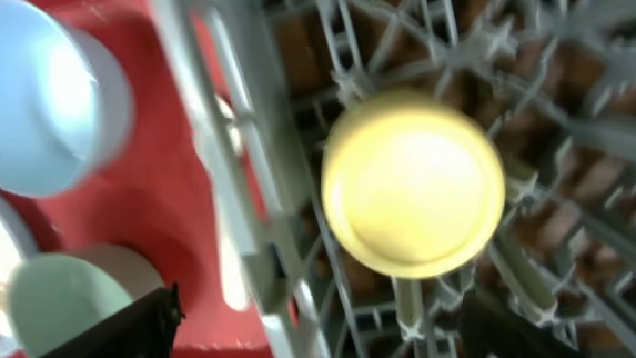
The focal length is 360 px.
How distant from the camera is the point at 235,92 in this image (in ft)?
0.545

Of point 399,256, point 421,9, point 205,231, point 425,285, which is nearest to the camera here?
point 399,256

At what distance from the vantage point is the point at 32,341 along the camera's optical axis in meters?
0.272

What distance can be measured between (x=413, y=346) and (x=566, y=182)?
0.477 ft

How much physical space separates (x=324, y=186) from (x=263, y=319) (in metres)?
0.071

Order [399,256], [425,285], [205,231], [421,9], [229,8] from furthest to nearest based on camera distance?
[205,231] > [425,285] > [421,9] > [229,8] > [399,256]

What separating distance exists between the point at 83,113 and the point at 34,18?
0.219ft

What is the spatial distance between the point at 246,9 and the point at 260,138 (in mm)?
73

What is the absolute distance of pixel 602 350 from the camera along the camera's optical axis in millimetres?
222

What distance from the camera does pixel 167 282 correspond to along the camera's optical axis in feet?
0.930

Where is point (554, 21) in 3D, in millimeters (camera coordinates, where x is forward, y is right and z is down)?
(173, 115, -77)

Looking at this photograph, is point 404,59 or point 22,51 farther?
point 22,51

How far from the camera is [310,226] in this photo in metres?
0.237

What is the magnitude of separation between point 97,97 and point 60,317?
0.647 feet

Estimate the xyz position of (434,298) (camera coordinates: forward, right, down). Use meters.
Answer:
(0.237, 0.077, 0.078)

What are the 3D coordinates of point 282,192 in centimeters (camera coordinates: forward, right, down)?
(18.1, -1.8, 0.7)

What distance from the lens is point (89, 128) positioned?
0.261m

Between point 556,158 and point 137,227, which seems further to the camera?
point 137,227

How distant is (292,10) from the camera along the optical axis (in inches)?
8.00

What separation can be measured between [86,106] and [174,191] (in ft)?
0.290

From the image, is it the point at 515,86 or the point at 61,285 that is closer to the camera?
the point at 515,86

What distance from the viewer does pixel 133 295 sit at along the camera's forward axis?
23.9cm

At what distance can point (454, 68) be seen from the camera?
19.8 cm
